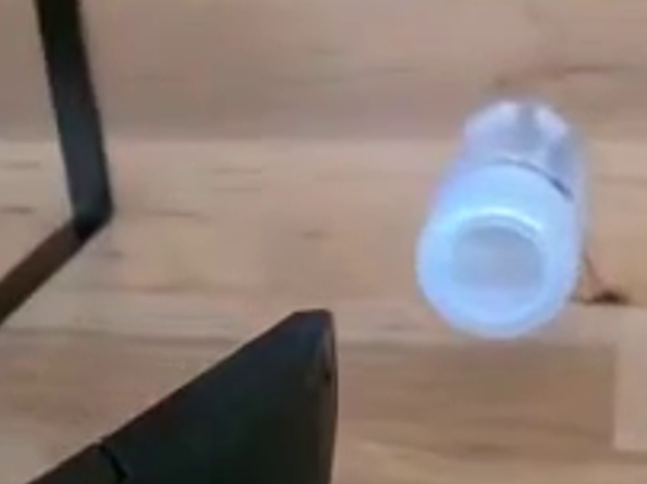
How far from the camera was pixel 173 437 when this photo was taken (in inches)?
3.09

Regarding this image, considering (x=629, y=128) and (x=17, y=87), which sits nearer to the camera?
(x=629, y=128)

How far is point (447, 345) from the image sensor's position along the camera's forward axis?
28.4cm

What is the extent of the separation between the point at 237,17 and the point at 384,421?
0.121 metres

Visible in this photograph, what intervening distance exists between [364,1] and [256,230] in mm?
70

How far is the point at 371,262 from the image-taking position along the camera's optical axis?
0.918ft

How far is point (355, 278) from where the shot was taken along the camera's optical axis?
0.283 m

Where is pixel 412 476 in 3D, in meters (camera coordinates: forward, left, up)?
(0.305, -0.027, -0.068)

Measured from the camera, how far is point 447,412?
29.3cm

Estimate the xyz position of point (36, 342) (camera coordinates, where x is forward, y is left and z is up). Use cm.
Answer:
(31.6, 8.1, -2.8)

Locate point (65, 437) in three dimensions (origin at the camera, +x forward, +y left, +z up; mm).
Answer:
(328, 75, -58)

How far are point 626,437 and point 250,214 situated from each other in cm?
12.1

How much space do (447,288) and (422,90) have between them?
72mm

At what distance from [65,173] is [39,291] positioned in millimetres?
38

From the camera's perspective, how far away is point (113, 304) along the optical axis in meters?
0.304

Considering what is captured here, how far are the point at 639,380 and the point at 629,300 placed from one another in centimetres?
2.4

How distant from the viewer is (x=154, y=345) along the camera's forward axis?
1.007 feet

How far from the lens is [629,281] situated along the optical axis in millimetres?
264

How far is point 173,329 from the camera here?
0.994ft
